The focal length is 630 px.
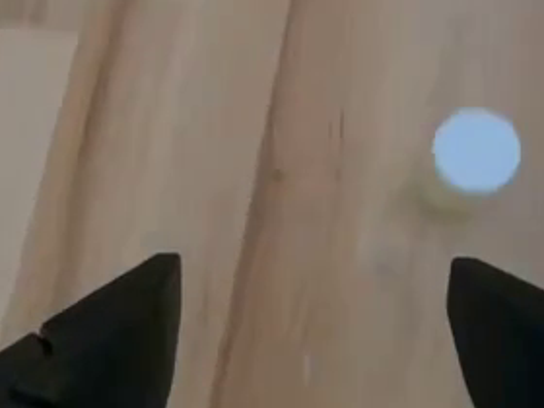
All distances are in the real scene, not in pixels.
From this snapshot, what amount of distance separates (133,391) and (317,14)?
22.2 centimetres

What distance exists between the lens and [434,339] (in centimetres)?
24.5

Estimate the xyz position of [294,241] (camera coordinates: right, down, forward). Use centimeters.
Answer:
(0.9, 1.5, 25.7)

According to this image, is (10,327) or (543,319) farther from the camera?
(10,327)

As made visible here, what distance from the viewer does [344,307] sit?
25.0 cm

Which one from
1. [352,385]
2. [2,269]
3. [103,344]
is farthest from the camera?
[2,269]

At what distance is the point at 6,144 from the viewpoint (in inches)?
10.90

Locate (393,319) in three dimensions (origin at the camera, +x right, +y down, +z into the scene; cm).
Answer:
(4.7, 4.5, 24.8)

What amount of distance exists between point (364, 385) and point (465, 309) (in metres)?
0.15

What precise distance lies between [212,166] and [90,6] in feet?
0.32

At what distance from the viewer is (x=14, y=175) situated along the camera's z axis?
274 millimetres

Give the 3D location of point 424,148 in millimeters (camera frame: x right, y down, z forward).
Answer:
(63, -23, 258)

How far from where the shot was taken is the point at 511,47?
0.26 meters

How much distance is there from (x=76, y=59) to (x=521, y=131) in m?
0.19

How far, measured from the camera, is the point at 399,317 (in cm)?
24.8

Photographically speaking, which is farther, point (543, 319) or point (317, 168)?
point (317, 168)

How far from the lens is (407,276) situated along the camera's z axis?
9.84 inches

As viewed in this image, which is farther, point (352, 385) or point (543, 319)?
point (352, 385)

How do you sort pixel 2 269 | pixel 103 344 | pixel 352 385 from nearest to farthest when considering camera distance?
pixel 103 344
pixel 352 385
pixel 2 269

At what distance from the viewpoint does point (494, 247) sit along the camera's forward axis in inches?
9.77

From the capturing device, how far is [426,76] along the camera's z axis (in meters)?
0.26

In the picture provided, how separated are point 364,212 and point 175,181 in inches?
3.14

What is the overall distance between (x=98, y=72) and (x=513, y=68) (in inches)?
7.04
